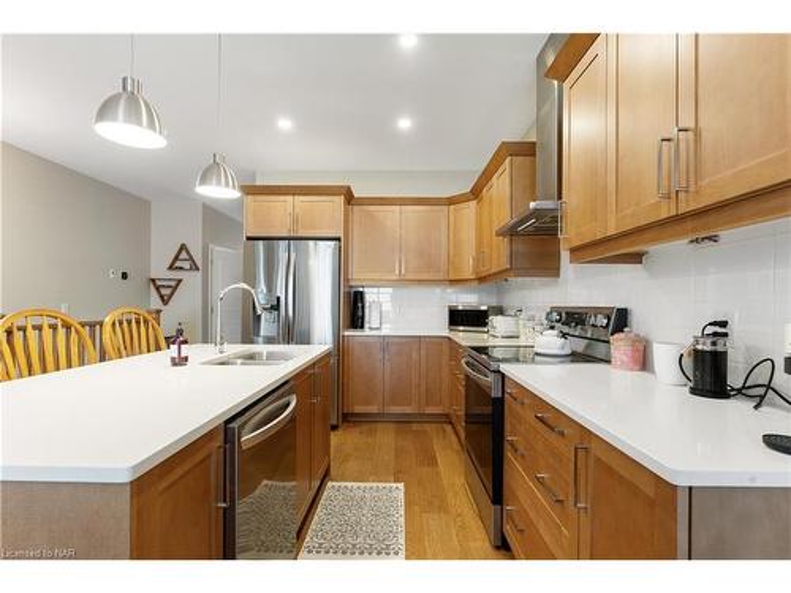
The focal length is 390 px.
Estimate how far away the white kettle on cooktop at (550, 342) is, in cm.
208.8
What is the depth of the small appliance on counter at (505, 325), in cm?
335.5
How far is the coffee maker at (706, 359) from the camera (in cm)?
120.7
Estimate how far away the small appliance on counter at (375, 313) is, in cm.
426.6
